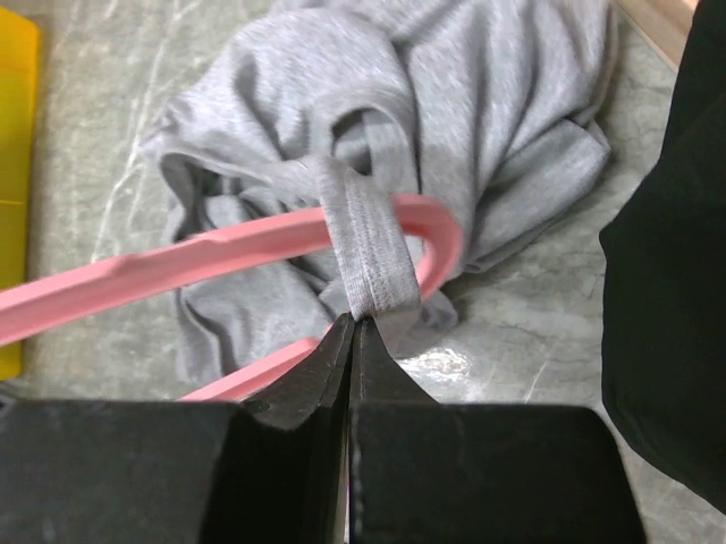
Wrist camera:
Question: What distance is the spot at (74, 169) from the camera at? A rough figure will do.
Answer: approx. 40 cm

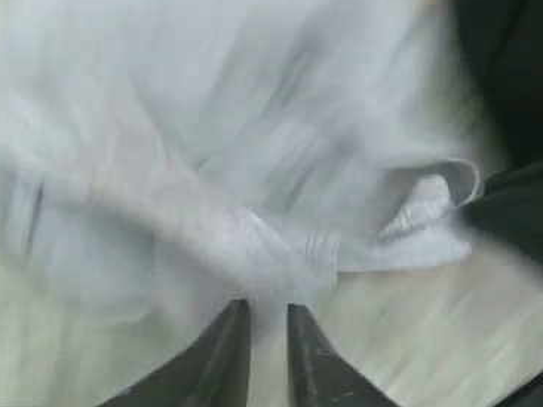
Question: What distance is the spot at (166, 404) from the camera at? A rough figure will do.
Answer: approx. 8 cm

